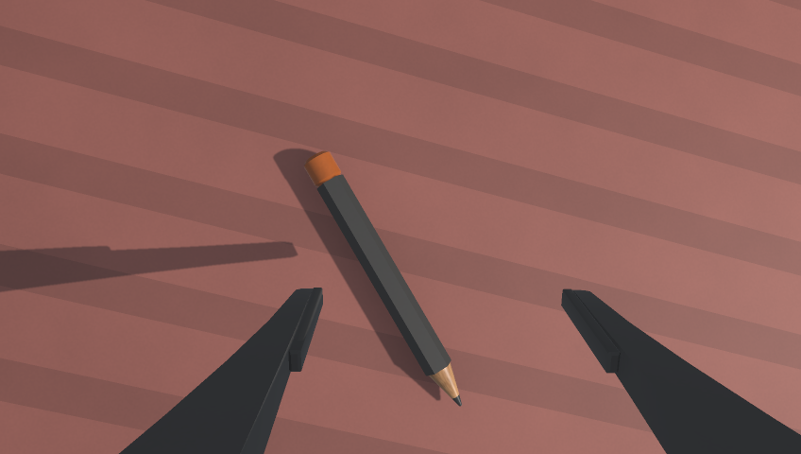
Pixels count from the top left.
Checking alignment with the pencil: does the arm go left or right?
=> Left
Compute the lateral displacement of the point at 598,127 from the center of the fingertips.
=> Right 5.6 centimetres
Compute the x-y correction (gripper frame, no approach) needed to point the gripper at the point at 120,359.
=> Left 9.1 centimetres, down 3.1 centimetres
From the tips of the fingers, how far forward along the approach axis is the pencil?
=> Approx. 3.6 centimetres
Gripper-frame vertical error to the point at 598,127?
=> Up 3.1 centimetres
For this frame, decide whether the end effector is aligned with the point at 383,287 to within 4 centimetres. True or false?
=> True
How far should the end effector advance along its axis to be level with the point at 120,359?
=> Approx. 2.7 centimetres
